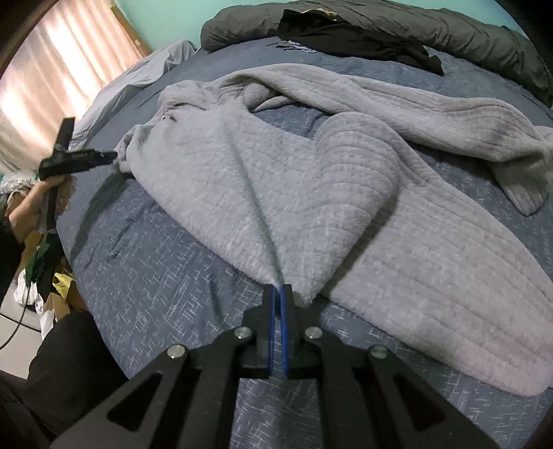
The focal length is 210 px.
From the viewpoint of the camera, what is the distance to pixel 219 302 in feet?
0.564

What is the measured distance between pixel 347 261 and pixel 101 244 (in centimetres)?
36.2

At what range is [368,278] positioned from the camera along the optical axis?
148mm

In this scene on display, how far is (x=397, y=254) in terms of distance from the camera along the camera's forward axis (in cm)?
14.9

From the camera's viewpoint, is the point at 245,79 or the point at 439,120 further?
the point at 245,79

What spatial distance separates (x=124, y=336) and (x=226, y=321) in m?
0.141

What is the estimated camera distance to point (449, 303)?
0.115 m

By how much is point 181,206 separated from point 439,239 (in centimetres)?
25.1

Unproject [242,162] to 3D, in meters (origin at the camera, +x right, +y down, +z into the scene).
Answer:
(-0.036, -0.080, 0.218)

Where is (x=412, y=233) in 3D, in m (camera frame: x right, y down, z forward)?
(0.116, -0.002, 0.155)

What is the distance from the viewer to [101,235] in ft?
0.905

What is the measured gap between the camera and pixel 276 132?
0.761 feet

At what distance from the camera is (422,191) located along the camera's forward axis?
0.168 meters

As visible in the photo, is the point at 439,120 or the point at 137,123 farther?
the point at 137,123

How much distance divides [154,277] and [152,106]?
66.9 centimetres

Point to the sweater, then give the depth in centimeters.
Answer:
(283, 179), 20.2 centimeters

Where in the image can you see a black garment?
(352, 38)

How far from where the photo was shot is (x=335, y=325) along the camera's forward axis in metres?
0.140

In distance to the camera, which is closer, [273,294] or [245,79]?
[273,294]
